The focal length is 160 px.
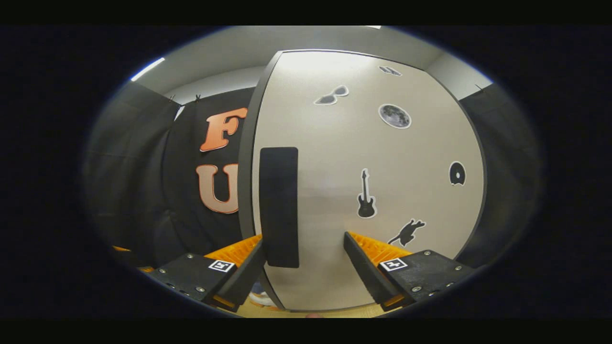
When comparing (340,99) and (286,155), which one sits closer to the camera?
(286,155)

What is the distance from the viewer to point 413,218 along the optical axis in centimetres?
14.6

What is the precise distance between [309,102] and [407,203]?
0.182 meters

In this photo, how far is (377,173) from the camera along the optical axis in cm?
15.4

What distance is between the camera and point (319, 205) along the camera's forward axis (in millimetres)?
152

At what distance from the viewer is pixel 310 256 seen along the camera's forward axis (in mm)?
146

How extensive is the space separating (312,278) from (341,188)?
0.418 ft

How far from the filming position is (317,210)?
151 mm

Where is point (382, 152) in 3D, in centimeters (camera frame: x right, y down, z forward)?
(8.6, -3.1, 15.7)

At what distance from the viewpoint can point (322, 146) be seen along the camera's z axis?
0.521 feet

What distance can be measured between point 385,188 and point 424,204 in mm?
66

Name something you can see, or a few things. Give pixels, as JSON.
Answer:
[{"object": "black vertical handle", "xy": [278, 205]}]

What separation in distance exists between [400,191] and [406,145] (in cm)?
6.5

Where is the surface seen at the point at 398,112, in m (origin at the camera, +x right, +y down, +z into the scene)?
(0.126, -0.099, 0.164)

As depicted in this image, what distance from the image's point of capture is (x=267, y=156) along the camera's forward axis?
4.76 inches

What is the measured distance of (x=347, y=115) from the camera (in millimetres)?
164
